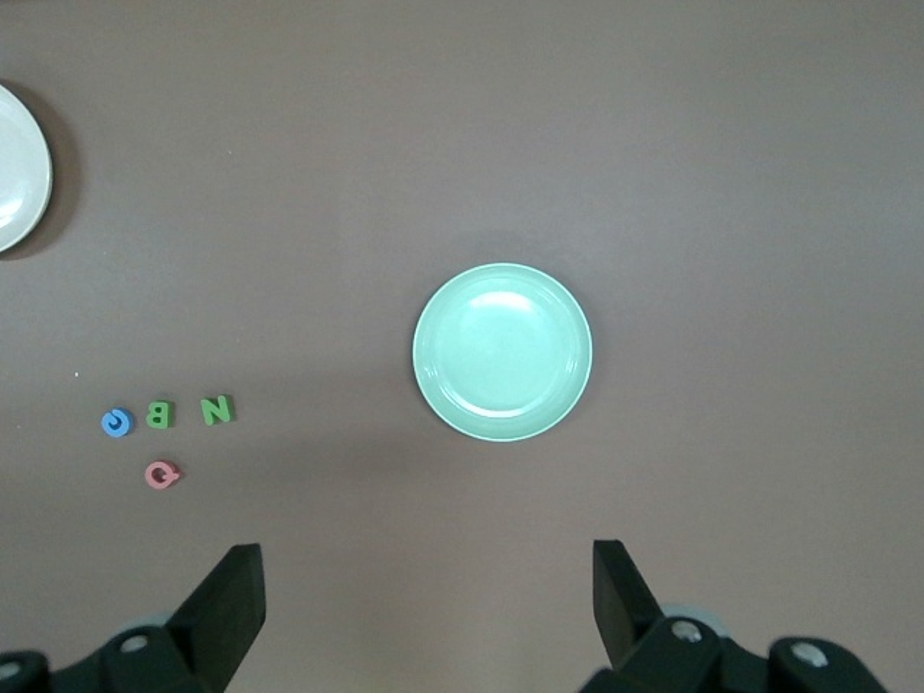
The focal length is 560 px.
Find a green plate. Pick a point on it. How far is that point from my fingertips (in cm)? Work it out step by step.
Where the fingertips would meet: at (428, 552), depth ≈ 16.4 cm
Green plate: at (501, 338), depth ≈ 63.8 cm
Forward = object depth − fingertip depth = 63.8 − 16.4 = 47.4 cm
Right of the fingertips ≈ 5.2 cm
Down from the fingertips ≈ -7.1 cm
Straight-line distance = √(forward² + right² + down²) = √(47.4² + 5.2² + (-7.1)²) = 48.2 cm
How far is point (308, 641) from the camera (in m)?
0.676
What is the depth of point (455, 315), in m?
0.635
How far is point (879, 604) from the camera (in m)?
0.672
